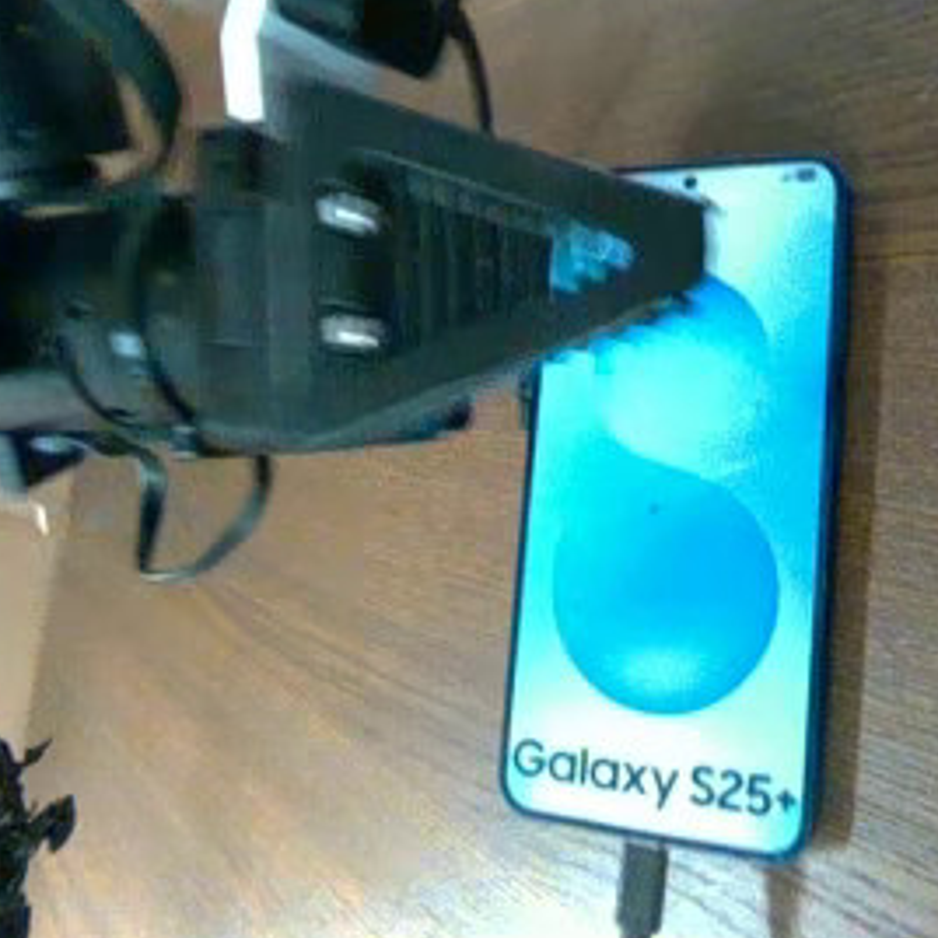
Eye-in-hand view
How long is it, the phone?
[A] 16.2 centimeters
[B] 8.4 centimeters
A
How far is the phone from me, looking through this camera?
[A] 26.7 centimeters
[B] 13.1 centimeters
A
